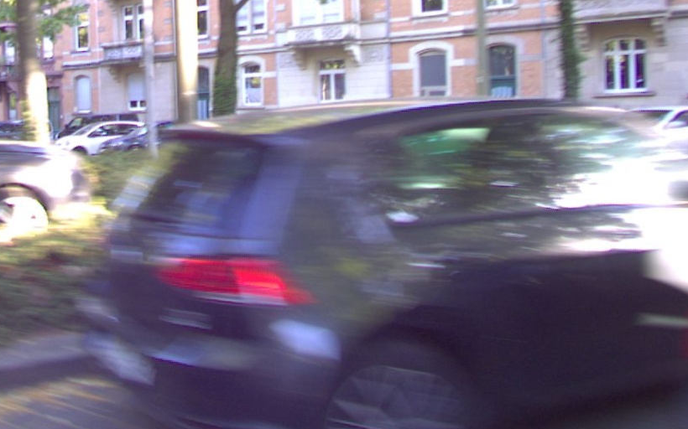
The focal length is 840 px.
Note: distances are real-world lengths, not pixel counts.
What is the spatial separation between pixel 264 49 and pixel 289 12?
279cm

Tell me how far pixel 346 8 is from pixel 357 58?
2280 millimetres

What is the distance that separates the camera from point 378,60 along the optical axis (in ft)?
126

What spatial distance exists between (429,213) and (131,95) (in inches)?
1768

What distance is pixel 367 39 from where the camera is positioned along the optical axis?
38554mm

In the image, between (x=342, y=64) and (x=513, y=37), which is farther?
(x=342, y=64)

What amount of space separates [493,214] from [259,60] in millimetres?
39160

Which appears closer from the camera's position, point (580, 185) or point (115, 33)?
point (580, 185)

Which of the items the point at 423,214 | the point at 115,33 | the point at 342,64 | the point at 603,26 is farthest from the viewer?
the point at 115,33

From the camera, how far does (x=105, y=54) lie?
44.8 m

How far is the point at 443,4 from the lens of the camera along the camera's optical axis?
3700 cm

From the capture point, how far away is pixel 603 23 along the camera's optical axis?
34.0 meters

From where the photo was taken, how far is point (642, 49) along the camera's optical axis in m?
39.0

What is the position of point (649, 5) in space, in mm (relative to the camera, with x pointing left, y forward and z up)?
(-10787, 32296, 7398)

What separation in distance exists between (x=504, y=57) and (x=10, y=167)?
115 ft

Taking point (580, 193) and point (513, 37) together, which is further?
point (513, 37)

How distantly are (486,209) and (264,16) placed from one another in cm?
3925

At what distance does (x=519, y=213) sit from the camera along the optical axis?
3369 mm

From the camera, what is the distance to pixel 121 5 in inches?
1783

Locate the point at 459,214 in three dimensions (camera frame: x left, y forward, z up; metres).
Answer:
(-0.41, 3.22, 0.01)

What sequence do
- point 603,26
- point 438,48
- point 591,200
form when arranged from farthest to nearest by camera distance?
point 438,48 → point 603,26 → point 591,200

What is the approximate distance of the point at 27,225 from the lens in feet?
21.8

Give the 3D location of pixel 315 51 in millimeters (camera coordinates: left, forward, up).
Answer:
(1319, 39878, 7524)
